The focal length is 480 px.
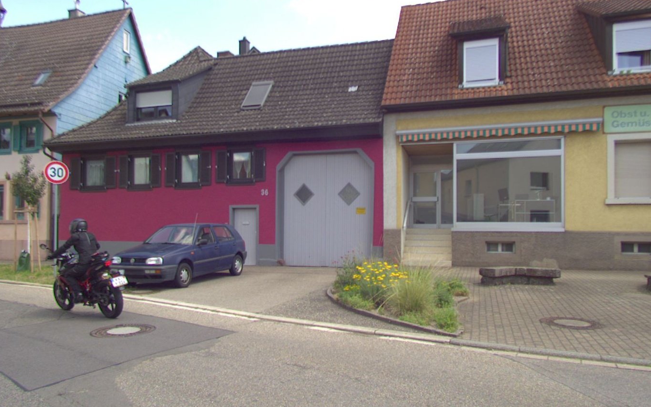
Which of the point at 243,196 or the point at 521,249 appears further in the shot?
the point at 243,196

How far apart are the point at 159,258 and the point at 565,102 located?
11364mm

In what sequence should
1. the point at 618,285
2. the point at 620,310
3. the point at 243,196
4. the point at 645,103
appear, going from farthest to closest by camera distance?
the point at 243,196
the point at 645,103
the point at 618,285
the point at 620,310

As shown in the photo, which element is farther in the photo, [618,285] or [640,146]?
[640,146]

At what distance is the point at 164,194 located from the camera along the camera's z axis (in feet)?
56.1

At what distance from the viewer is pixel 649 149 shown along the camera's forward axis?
13050 millimetres

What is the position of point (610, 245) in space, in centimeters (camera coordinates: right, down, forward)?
(754, 108, 1300)

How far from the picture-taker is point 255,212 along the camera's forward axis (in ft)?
53.2

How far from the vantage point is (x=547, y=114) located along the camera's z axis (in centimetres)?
1362

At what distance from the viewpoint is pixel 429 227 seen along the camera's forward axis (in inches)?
650

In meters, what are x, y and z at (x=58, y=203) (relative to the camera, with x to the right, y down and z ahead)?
(-10.92, 0.01, 19.12)

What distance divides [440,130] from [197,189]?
331 inches

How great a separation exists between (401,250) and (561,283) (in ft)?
16.2

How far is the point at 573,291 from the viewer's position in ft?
30.7

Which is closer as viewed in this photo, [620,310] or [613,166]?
[620,310]

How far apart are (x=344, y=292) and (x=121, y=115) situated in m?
13.9

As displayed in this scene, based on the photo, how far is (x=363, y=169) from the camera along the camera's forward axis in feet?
50.4

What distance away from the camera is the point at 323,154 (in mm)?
15758

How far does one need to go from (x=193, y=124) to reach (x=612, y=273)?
1343cm

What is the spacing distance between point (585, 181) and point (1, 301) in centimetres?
1421

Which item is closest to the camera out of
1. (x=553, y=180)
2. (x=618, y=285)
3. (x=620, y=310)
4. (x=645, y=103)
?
(x=620, y=310)

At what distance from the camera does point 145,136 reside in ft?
54.9

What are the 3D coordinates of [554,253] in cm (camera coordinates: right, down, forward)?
(626, 135, 1333)
